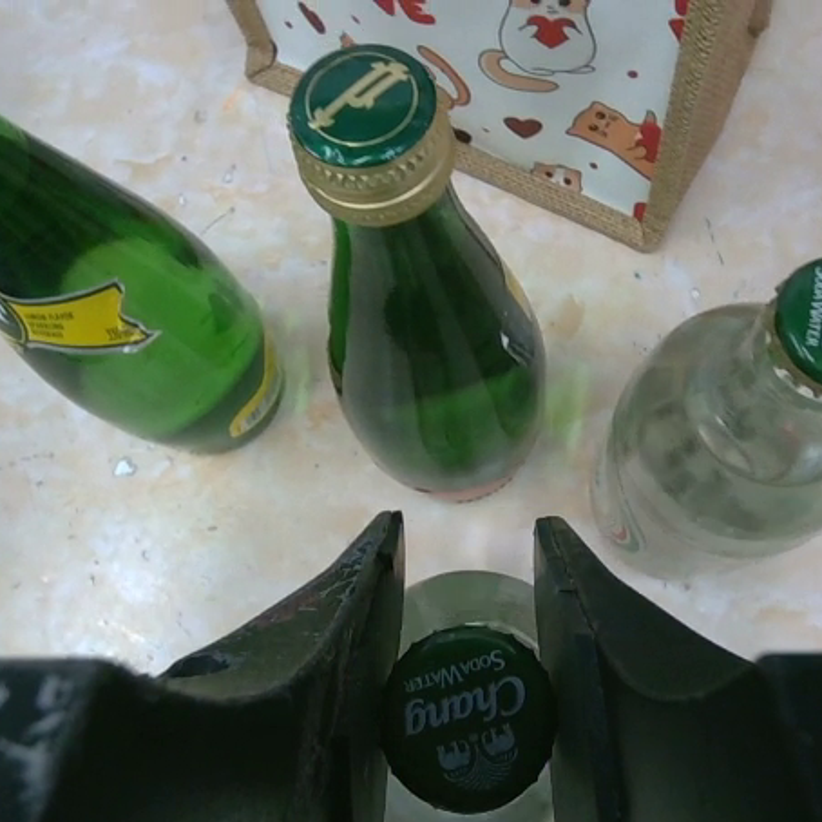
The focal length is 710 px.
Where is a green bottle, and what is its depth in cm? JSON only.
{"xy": [102, 290], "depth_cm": 18.5}
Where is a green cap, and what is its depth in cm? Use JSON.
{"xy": [468, 707], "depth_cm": 10.6}
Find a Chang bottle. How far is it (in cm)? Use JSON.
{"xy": [745, 426], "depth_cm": 14.7}
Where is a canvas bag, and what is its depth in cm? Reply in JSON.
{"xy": [592, 104], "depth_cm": 26.7}
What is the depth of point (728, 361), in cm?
14.8
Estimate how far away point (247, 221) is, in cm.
32.5
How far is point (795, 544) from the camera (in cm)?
17.6
